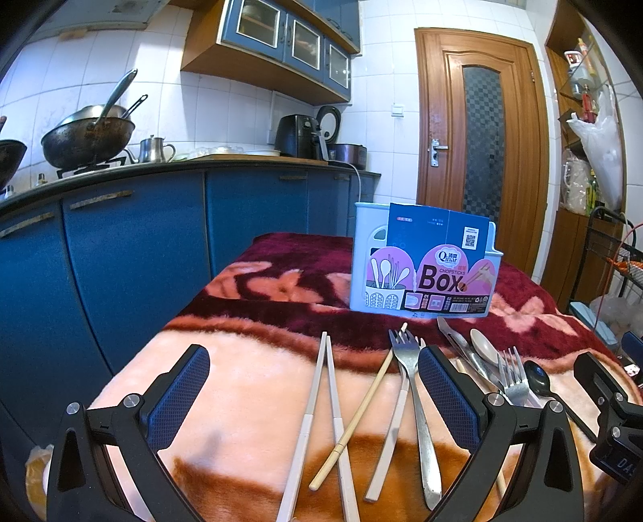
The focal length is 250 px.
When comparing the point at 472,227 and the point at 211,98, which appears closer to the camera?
the point at 472,227

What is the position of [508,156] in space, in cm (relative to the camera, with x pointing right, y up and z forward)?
(113.8, 69.9, 101.0)

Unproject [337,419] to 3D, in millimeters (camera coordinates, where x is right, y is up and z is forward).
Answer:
(14, -91, 137)

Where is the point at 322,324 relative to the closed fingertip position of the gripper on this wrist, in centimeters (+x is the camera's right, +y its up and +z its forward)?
(0.7, -1.4, 11.0)

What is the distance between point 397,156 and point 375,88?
1.735 feet

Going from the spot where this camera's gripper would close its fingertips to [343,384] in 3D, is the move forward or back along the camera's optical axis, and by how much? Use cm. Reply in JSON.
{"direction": "forward", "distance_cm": 4.1}

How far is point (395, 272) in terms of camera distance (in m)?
0.251

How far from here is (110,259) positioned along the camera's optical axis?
40.4 cm

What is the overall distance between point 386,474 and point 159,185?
24.74 inches

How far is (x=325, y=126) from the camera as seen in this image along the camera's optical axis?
1.415 meters

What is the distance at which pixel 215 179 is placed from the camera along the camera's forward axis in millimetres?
595

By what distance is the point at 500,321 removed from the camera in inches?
9.43

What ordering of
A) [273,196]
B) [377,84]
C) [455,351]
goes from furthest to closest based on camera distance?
[377,84] > [273,196] > [455,351]

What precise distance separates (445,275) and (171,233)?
1.907 feet

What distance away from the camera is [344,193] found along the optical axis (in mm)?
1216

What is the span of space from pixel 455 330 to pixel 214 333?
24.6 cm

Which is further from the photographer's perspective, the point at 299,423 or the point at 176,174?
the point at 176,174

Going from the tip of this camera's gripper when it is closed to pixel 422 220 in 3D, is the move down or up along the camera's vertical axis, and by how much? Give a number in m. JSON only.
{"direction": "up", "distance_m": 0.090}

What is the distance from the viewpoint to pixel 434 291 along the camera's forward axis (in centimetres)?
24.9

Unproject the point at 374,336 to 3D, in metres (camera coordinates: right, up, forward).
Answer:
(0.055, -0.058, 0.223)

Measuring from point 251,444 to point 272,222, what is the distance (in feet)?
2.550

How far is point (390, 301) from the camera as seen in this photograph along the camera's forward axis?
26.3cm

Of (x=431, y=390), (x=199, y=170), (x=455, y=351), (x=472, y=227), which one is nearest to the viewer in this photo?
(x=431, y=390)

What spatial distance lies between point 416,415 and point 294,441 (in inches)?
3.24

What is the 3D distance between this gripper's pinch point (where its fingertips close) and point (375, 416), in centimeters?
7.3

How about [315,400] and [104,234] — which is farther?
[104,234]

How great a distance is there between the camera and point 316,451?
118 mm
